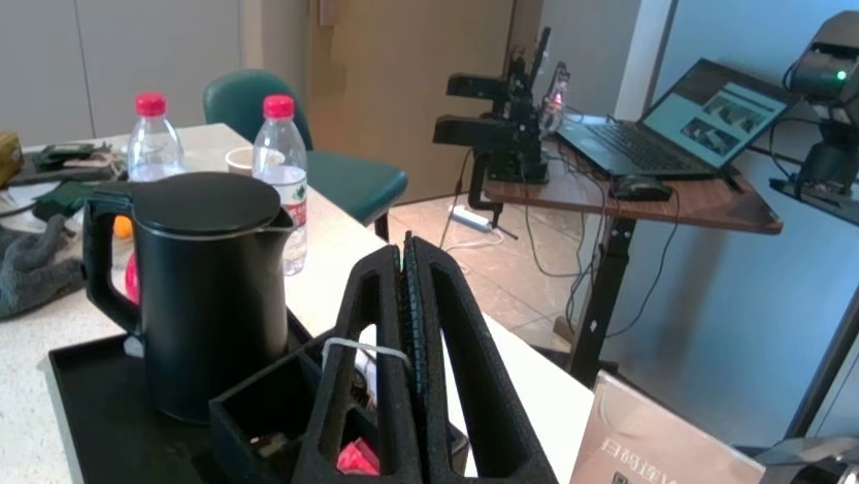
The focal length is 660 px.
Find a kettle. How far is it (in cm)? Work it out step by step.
Location: (206, 320)
Edges: (180, 420), (191, 173)
Apparent span = sqrt((191 - 180)**2 + (420 - 173)**2) = 247 px
True span ~ 21.4 cm
Distance = focal length * true span / apparent span = 660 * 21.4 / 247 = 57.2 cm
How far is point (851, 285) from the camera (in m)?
1.270
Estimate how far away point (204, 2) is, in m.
2.092
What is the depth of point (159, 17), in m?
2.038
